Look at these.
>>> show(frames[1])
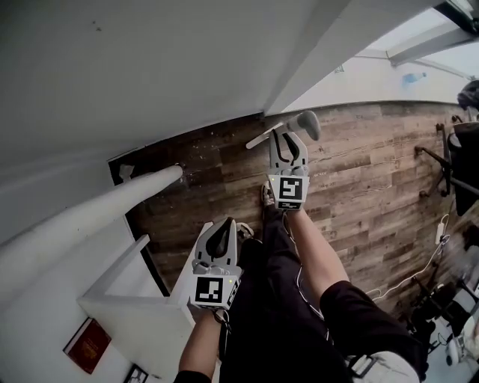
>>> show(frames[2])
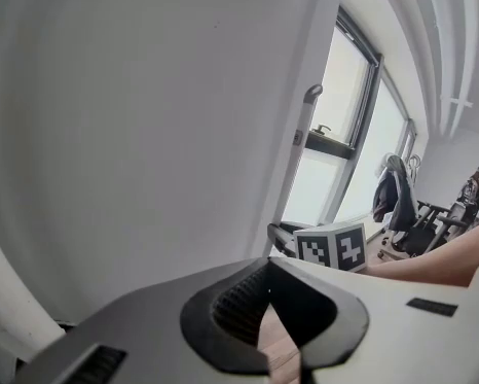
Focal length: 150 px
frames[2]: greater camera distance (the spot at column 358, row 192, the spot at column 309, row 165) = the spot at column 358, row 192
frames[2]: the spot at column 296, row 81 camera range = 12 in
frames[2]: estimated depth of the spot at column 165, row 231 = 14 in
